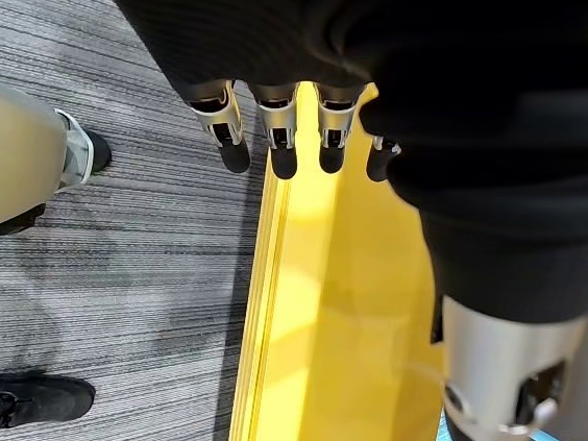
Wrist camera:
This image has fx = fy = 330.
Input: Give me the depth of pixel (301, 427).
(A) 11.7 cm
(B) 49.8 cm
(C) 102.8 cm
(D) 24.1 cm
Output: B
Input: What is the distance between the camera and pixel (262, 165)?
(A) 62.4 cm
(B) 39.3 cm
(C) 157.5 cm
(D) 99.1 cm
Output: A
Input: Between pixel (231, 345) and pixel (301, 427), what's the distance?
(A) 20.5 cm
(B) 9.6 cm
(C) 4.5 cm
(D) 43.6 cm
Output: A
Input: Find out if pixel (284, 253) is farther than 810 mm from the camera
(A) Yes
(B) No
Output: B
